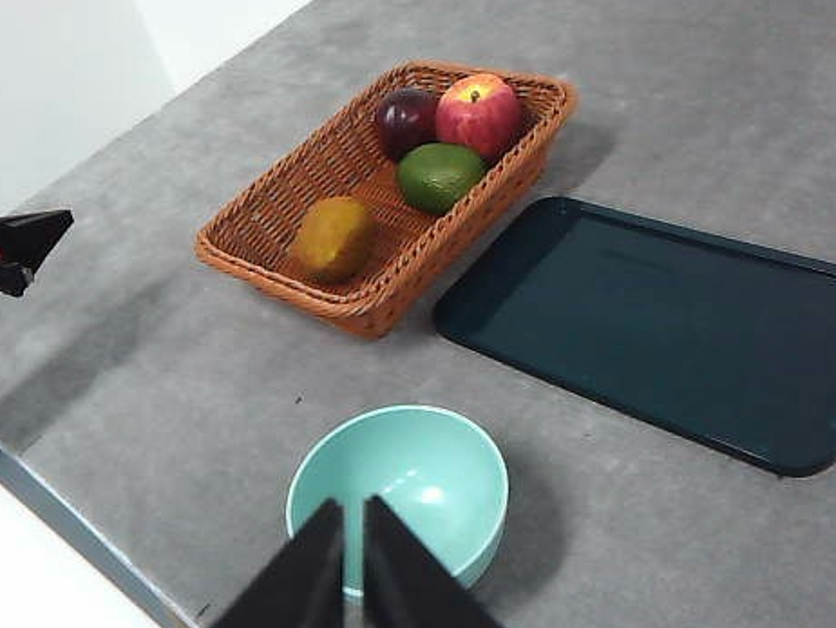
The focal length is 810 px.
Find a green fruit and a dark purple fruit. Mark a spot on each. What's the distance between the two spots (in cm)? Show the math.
Green fruit: at (440, 176), depth ≈ 62.3 cm
Dark purple fruit: at (408, 120), depth ≈ 67.5 cm
Offset in the image plane ≈ 6.0 cm
Depth offset = 67.5 − 62.3 = 5.2 cm
Distance = √(offset in the image plane² + depth offset²) = √(6.0² + 5.2²) = 7.9 cm
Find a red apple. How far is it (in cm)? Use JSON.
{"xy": [476, 113], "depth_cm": 63.7}
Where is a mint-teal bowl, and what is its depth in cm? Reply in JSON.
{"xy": [400, 478], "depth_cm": 48.0}
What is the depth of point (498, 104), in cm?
63.8
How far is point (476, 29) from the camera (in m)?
0.89
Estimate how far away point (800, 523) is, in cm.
41.9
